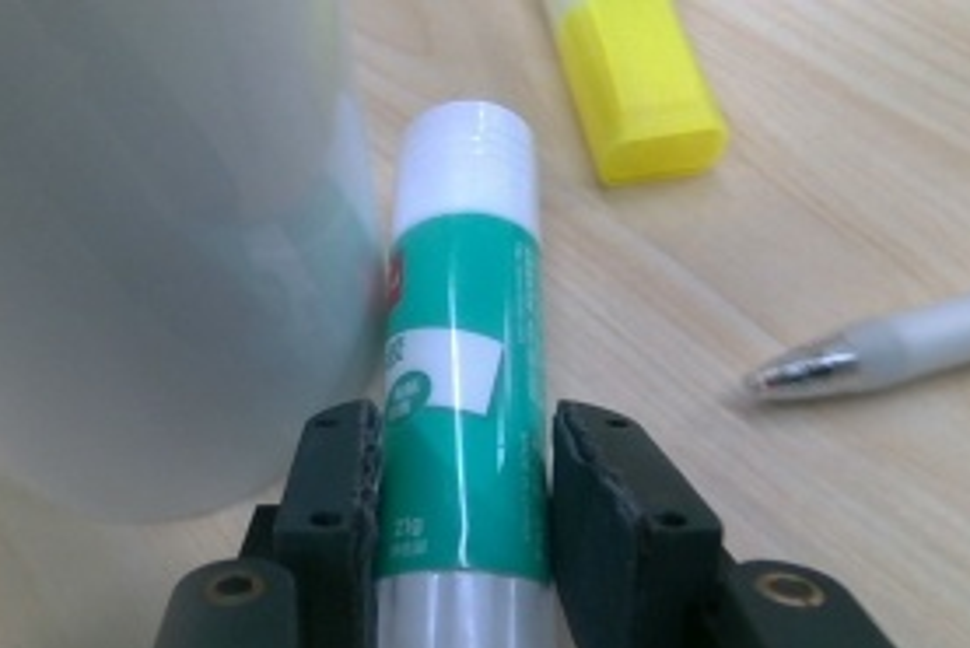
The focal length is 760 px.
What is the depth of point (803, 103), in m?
0.157
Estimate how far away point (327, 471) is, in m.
0.081
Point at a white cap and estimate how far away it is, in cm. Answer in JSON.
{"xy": [467, 173], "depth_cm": 11.5}
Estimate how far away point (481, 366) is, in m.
0.095
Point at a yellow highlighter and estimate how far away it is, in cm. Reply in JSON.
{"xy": [642, 96], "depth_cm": 14.3}
